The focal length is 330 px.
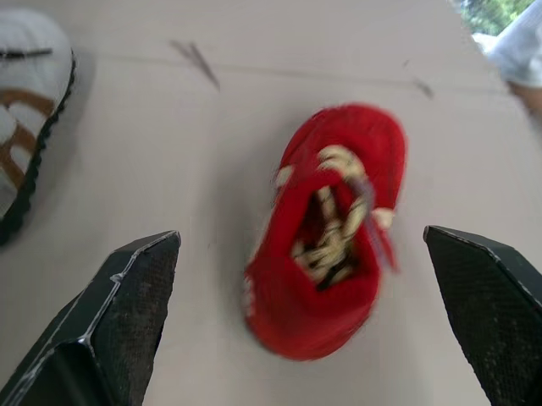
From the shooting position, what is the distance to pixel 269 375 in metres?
0.14

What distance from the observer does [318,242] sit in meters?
0.15

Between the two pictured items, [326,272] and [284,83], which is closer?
[326,272]

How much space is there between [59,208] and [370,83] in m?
0.22

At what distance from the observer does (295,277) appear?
12.2 centimetres

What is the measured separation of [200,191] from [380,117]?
11.2cm

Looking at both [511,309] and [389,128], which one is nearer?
[511,309]

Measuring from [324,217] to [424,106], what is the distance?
0.523ft

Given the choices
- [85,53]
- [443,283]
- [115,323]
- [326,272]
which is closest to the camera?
[115,323]

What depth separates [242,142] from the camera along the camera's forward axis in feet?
0.68

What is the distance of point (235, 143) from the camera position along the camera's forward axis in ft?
0.68

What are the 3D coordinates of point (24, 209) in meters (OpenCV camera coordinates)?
(-0.125, 0.003, 0.167)

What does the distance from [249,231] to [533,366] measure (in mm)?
135

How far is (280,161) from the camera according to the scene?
19.9 cm

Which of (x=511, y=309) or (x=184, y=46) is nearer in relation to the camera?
(x=511, y=309)

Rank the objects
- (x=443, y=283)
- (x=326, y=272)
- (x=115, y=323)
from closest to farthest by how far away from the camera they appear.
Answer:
(x=115, y=323) < (x=443, y=283) < (x=326, y=272)

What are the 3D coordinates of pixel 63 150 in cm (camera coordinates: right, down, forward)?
(-11.7, -3.0, 18.6)

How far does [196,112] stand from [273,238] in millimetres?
121

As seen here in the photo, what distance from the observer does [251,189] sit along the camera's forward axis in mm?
191

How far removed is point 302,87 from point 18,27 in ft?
0.61

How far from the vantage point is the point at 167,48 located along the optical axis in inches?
9.49

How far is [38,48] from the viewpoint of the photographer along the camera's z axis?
0.686ft

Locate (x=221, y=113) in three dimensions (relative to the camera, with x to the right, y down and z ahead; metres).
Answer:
(-0.032, -0.060, 0.218)
